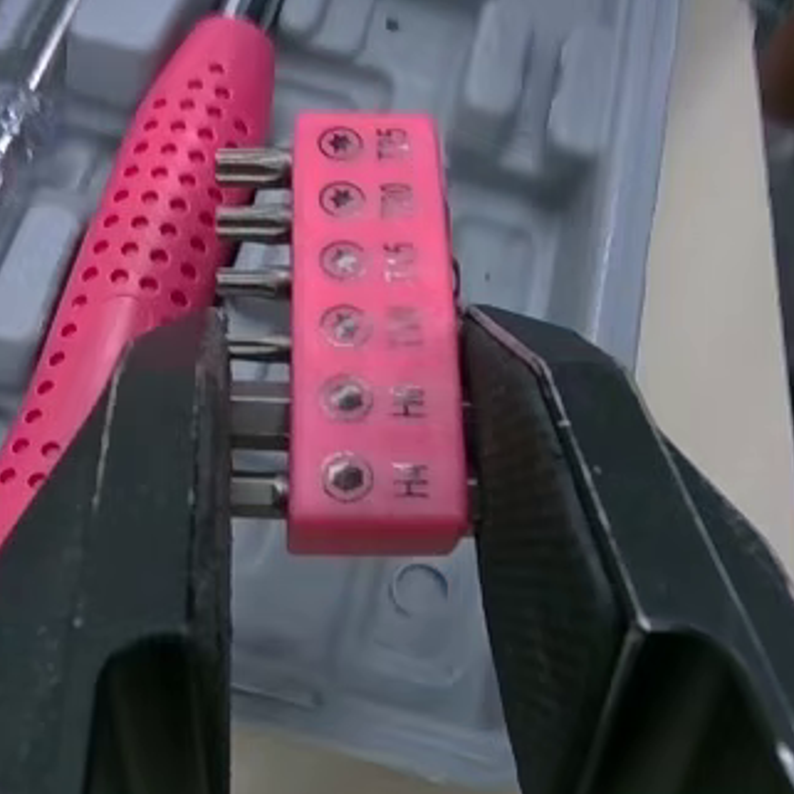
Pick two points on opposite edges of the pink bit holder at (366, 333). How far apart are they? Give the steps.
Real size: about 1.6 cm
Opposite edges: (290, 333), (456, 333)
Apparent size = 456 - 290 = 166 px
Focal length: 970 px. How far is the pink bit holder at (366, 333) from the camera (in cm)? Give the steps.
Distance from the camera = focal length * real size / apparent size = 970 * 1.6 / 166 = 9.3 cm
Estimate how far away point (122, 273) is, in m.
0.14
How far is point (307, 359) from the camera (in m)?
0.09
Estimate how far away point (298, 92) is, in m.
0.18
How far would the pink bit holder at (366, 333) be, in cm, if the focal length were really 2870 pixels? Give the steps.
Distance from the camera = focal length * real size / apparent size = 2870 * 1.6 / 166 = 27.7 cm
